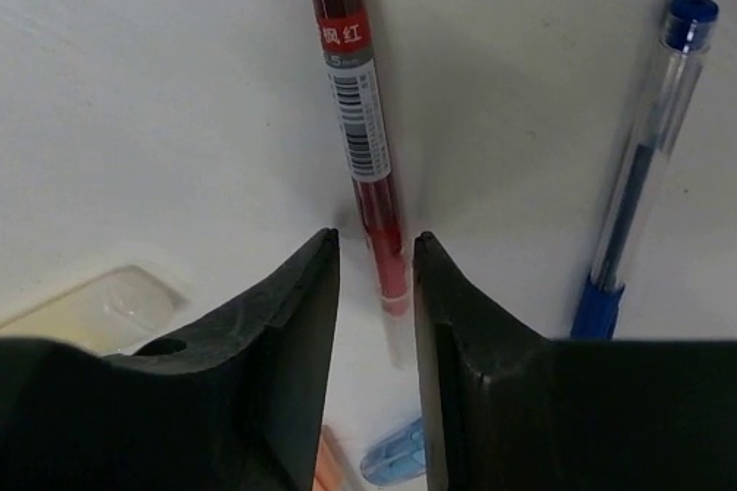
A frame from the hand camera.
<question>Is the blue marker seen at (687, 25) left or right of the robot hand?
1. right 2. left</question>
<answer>1</answer>
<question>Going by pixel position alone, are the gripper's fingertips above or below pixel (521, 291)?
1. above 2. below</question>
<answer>1</answer>
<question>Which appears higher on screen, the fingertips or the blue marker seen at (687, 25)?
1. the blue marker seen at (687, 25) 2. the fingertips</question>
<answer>1</answer>
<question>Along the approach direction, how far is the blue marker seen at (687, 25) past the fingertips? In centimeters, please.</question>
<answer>0.7 cm</answer>
